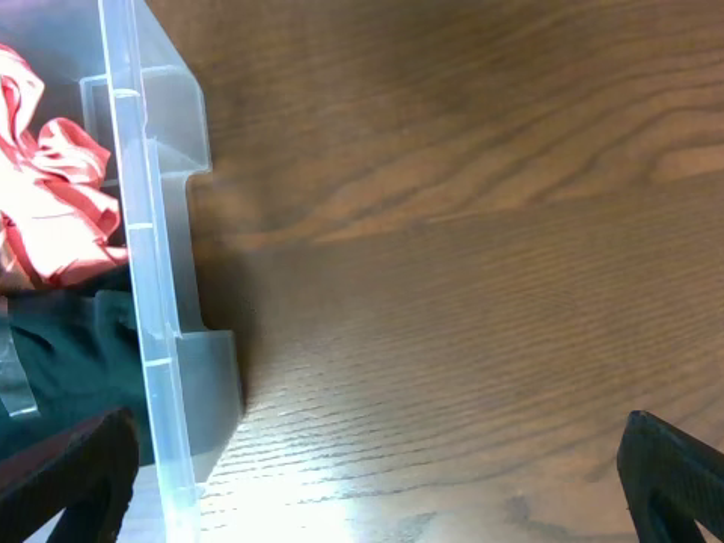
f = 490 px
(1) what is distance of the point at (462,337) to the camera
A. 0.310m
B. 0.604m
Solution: A. 0.310m
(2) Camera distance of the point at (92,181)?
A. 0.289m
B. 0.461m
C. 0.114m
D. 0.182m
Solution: A. 0.289m
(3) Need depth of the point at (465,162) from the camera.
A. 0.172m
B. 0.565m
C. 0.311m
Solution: C. 0.311m
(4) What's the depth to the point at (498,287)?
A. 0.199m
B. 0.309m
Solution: B. 0.309m
